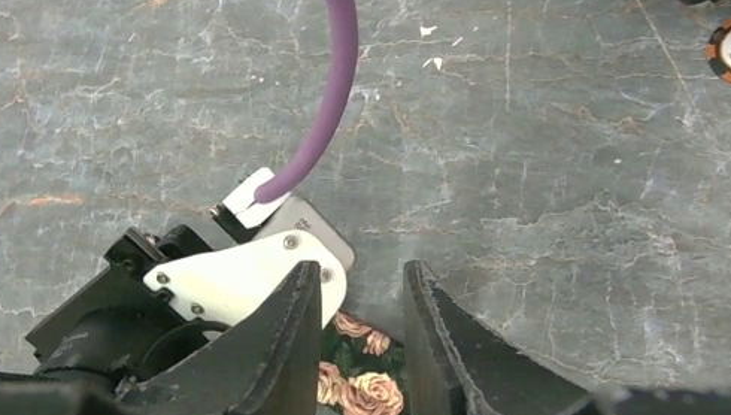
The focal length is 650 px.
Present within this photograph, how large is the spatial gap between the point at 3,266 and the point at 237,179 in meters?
0.21

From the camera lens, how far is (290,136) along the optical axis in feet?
1.37

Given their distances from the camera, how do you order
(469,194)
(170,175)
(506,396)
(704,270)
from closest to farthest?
(506,396) < (704,270) < (469,194) < (170,175)

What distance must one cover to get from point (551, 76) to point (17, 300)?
0.40 meters

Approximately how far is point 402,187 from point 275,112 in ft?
0.36

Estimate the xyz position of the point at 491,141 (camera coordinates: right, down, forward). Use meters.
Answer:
(0.071, -0.038, 0.364)

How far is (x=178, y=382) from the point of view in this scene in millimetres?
80

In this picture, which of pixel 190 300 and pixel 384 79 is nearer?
pixel 190 300

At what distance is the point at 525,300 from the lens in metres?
0.33

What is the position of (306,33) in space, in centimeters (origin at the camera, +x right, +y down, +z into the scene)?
(-4.0, -11.8, 43.7)

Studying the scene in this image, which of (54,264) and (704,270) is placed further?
(54,264)

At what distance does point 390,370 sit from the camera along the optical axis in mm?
335

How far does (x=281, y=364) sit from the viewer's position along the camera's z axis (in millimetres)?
87

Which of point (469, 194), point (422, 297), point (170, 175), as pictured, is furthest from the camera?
point (170, 175)

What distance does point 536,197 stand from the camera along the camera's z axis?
344 millimetres

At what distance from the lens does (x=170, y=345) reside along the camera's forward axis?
0.870 feet

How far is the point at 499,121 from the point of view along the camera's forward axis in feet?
1.20

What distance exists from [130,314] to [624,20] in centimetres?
29.6

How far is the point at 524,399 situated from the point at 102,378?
0.704 ft

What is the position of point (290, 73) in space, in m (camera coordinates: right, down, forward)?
(-0.050, -0.090, 0.432)

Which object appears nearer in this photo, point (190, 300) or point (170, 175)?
point (190, 300)

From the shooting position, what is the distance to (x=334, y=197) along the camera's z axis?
39.1cm

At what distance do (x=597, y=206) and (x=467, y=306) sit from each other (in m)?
0.09
